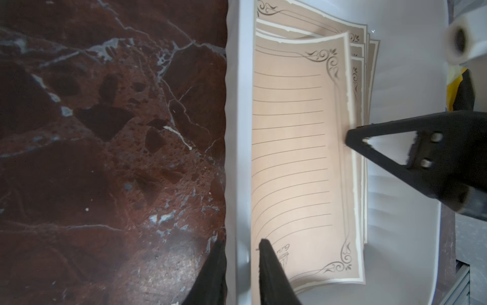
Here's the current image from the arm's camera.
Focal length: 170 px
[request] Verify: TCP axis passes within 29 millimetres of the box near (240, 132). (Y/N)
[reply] N
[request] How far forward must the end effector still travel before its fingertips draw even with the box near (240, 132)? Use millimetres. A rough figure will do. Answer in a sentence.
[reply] Only counting the approach direction, the box near (240, 132) is forward of the fingertip plane by 17 millimetres.
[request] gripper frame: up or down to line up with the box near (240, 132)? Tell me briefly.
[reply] Move the gripper up.
